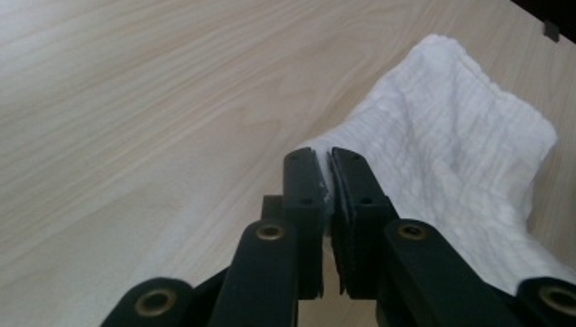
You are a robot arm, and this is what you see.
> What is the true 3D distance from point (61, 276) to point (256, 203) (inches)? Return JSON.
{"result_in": 3.4}
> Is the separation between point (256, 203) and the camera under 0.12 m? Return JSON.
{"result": false}
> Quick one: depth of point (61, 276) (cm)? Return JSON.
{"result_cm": 13.5}
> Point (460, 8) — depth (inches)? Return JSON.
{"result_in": 15.4}
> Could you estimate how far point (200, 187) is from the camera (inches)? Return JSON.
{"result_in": 6.8}
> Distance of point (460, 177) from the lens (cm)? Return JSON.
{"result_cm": 19.5}
